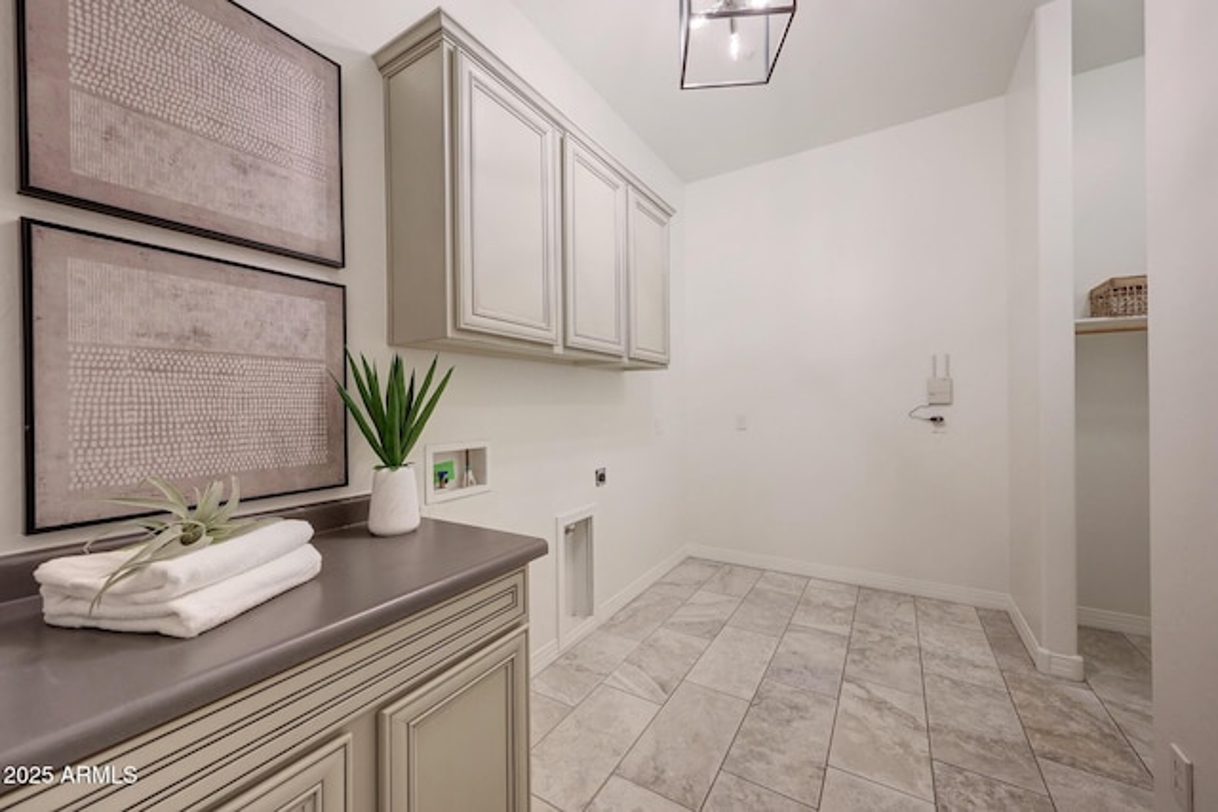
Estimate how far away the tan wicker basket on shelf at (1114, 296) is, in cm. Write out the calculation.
Edge pixels: (1087, 296), (1147, 296)
Real size ≈ 26.7 cm
Apparent size = 1147 - 1087 = 60 px
Focal length ≈ 440 px
Distance = focal length · real size / apparent size = 440 · 26.7 / 60 = 195.8 cm
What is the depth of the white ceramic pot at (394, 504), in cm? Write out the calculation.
Edge pixels: (394, 467), (394, 535)
Real size ≈ 18.3 cm
Apparent size = 535 - 467 = 68 px
Distance = focal length · real size / apparent size = 440 · 18.3 / 68 = 118.4 cm
